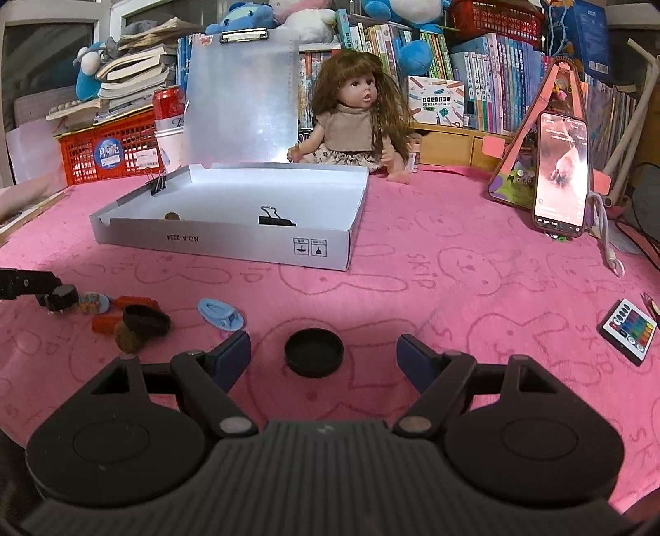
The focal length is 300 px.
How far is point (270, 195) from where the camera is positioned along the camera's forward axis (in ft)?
1.317

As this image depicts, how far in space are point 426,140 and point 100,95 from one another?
2.417 ft

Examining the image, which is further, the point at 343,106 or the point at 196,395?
the point at 343,106

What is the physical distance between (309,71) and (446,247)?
18.36 inches

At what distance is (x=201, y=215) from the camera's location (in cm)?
35.1

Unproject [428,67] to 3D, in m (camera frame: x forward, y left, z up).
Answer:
(0.494, -0.201, 0.383)

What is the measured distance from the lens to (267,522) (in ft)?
0.105

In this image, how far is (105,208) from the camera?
0.303 metres

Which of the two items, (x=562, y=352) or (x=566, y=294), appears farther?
(x=566, y=294)

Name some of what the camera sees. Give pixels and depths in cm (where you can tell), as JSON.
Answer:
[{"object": "blue clip", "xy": [221, 313], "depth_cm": 19.0}, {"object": "black round cap", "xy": [314, 351], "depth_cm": 17.1}, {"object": "phone", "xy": [561, 173], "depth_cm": 30.6}, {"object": "black ring", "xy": [147, 320]}, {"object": "remote", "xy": [629, 330]}, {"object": "clipboard", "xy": [243, 103], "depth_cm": 51.9}]

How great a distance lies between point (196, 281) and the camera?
0.235 metres

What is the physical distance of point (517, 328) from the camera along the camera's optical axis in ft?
0.617

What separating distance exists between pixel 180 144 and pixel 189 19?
0.512m

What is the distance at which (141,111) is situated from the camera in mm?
510

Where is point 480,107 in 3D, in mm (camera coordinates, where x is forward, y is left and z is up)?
(517, -317, 319)

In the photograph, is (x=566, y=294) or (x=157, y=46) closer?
(x=566, y=294)

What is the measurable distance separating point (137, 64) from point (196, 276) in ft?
1.866

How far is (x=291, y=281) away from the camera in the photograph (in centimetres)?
23.8
